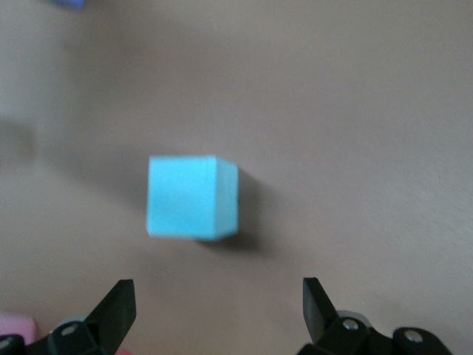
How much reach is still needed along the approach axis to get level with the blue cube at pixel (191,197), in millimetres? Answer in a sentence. In the gripper's forward direction, the gap from the tips to the blue cube at pixel (191,197) measures 62 millimetres.
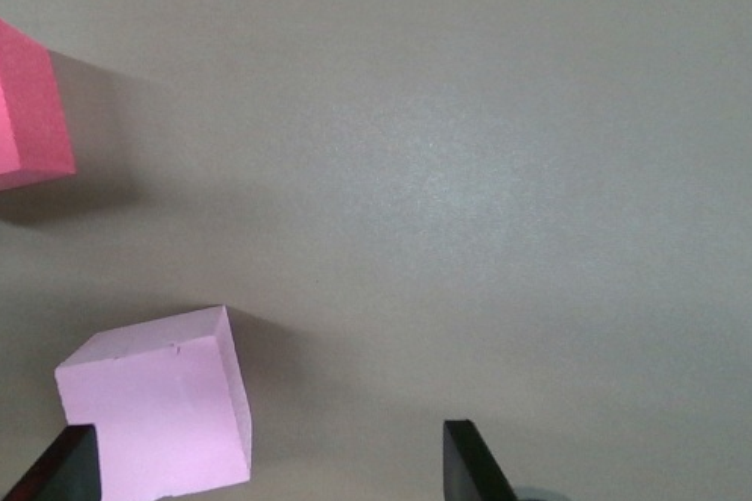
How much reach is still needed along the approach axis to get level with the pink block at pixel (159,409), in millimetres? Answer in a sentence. In the gripper's forward direction, the gap from the tips to the pink block at pixel (159,409) measures 55 millimetres.
